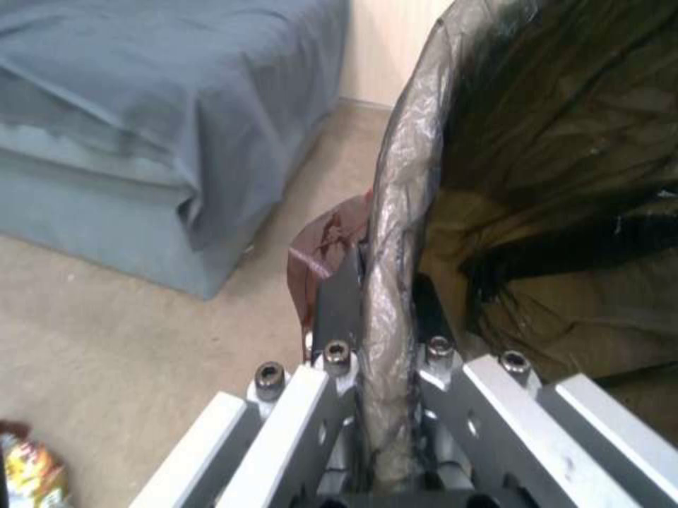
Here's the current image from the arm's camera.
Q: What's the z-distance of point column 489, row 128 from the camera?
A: 163 millimeters
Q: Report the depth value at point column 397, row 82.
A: 1129 millimeters
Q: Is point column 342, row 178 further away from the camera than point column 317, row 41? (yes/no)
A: yes
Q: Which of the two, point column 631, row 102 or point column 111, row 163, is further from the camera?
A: point column 111, row 163
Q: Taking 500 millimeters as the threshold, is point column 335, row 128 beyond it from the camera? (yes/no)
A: yes
